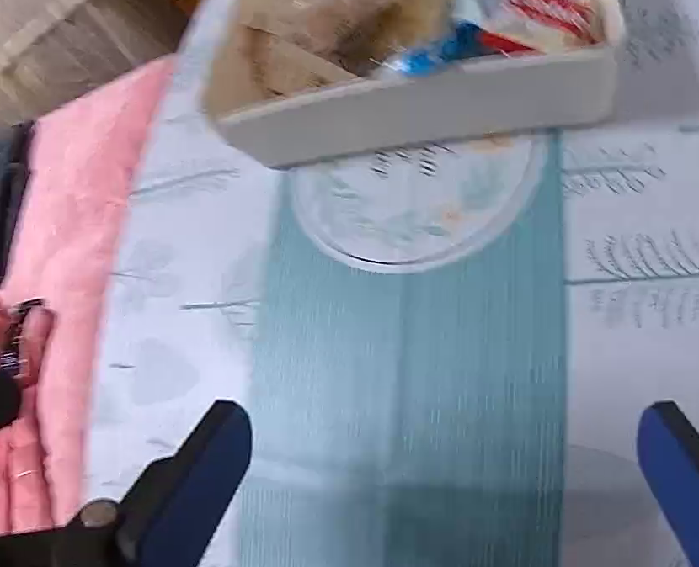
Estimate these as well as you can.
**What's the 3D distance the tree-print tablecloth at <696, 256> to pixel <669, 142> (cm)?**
8.6 cm

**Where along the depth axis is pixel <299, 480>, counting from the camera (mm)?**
338 mm

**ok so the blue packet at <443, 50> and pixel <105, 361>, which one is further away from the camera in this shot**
Pixel <105, 361>

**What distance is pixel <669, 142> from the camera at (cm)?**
29.4 cm

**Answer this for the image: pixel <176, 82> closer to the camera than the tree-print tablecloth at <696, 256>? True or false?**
False

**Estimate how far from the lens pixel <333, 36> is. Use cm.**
34.3 cm

